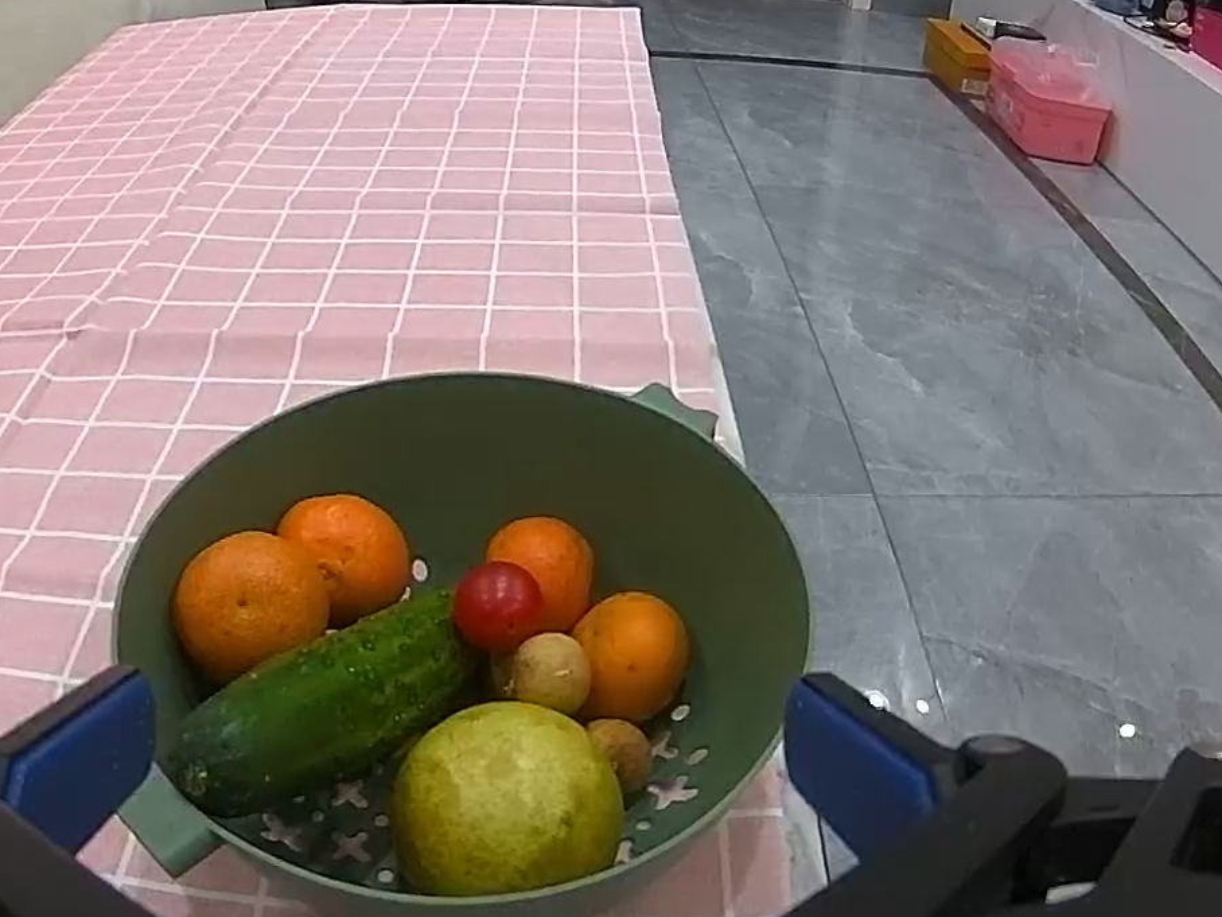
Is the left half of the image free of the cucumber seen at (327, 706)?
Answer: no
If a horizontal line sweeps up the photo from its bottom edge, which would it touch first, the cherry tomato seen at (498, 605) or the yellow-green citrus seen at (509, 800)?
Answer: the yellow-green citrus
